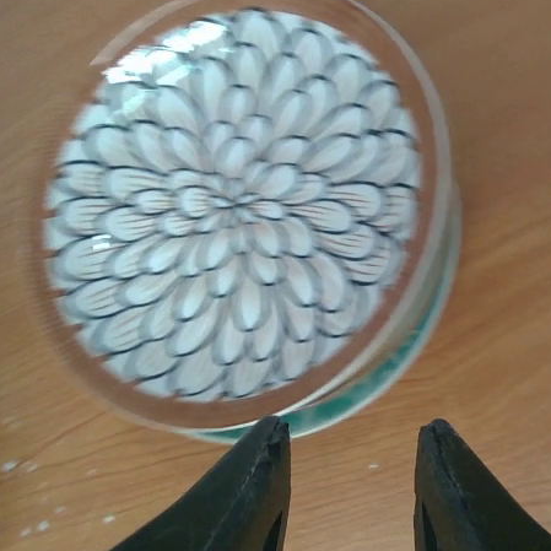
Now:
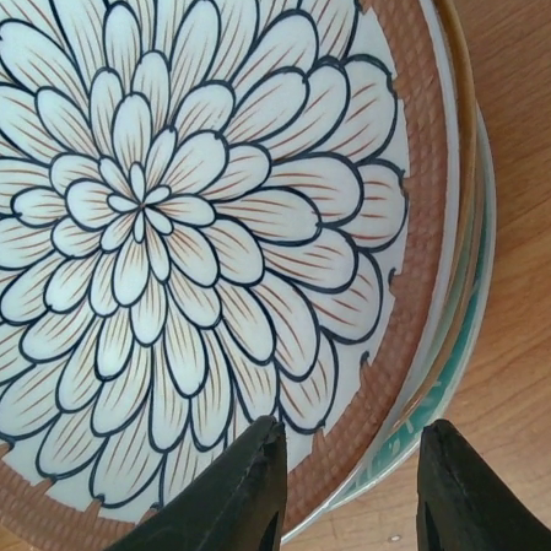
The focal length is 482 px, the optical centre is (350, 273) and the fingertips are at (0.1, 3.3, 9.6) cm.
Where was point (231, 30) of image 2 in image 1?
[310, 108]
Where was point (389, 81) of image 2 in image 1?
[418, 143]
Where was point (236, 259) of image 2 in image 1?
[296, 241]
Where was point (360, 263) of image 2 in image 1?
[381, 240]
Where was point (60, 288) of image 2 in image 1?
[157, 256]
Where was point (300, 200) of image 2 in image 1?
[343, 207]
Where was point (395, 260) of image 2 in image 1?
[410, 234]
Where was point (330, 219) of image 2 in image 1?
[363, 218]
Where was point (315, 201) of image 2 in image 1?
[354, 208]
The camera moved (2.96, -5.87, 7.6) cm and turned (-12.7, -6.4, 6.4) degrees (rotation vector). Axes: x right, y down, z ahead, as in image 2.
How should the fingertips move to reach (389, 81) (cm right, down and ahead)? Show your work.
Match in image 1: (418, 143)
Lens distortion: small
Without the rotation = (418, 143) rotated by (12.7, 6.4, -6.4) degrees = (460, 3)
Disparity in y = 3 - 81 = -78 px
Pixels from centre = 3 - 273 = -270 px
Depth = (focal length * move down - pixels from centre * move ahead) / disparity = (482 * (-5.87) - (-270) * 7.6) / (-78) = (-2829.34 - (-2052)) / (-78) = -777.34 / (-78) = 10.0 cm
Right of the camera = (x - centre x) * depth / focal length = (389 - 350) * 10.0 / 482 = 0.8 cm
Down from the camera = (y - centre y) * depth / focal length = (81 - 273) * 10.0 / 482 = -4.0 cm
From the fingertips = (right, down, depth) - fingertips = (0.8, -4.0, 10.0) - (0.1, 3.3, 9.6) = (0.7, -7.3, 0.4) cm
Between the fingers? no
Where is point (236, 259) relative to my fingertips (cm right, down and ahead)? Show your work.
Match in image 1: (296, 241)
Lens distortion: small
Without the rotation = (296, 241) rotated by (12.7, 6.4, -6.4) degrees = (340, 134)
Disparity in y = 134 - 259 = -125 px
Pixels from centre = 134 - 273 = -139 px
Depth = (focal length * move down - pixels from centre * move ahead) / disparity = (482 * (-5.87) - (-139) * 7.6) / (-125) = (-2829.34 - (-1056.4)) / (-125) = -1772.94 / (-125) = 14.2 cm
Right of the camera = (x - centre x) * depth / focal length = (236 - 350) * 14.2 / 482 = -3.4 cm
Down from the camera = (y - centre y) * depth / focal length = (259 - 273) * 14.2 / 482 = -0.4 cm
From the fingertips = (right, down, depth) - fingertips = (-3.4, -0.4, 14.2) - (0.1, 3.3, 9.6) = (-3.5, -3.7, 4.6) cm
Between the fingers? no
